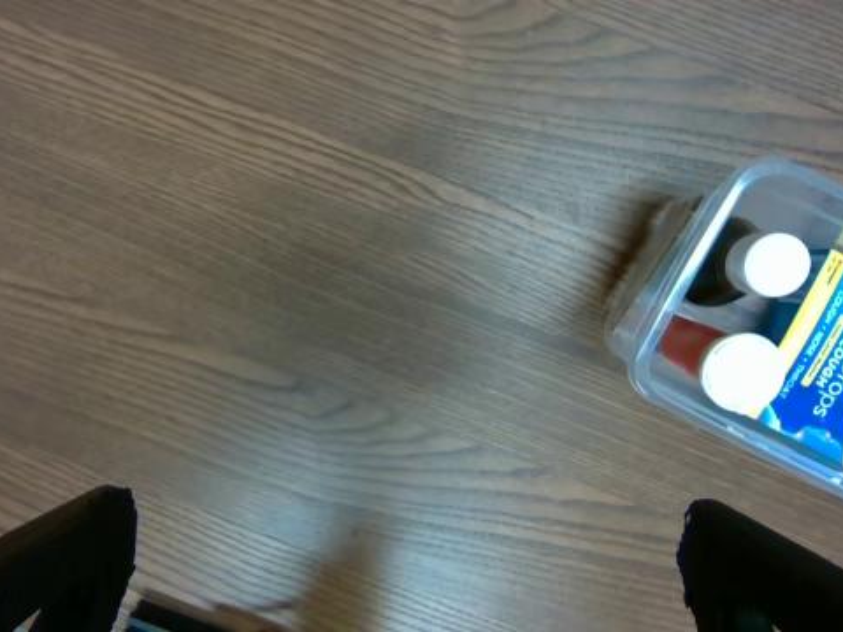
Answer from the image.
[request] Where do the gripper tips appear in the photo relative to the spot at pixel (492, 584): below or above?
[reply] Above.
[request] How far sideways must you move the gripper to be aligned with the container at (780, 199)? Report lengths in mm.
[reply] Right: 193 mm.
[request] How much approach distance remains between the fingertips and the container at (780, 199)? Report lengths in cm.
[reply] 21.9 cm.
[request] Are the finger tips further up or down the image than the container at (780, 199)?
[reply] Down.
